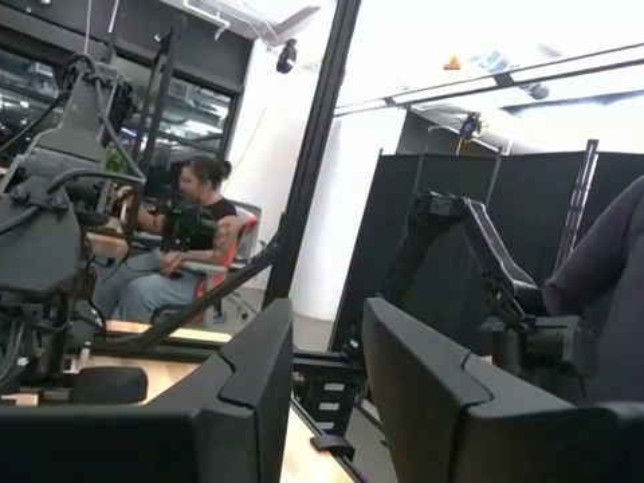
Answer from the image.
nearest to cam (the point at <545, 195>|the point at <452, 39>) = point at <545, 195>
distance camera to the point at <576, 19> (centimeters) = 255
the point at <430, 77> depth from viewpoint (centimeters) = 303
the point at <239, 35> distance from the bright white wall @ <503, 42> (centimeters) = 206
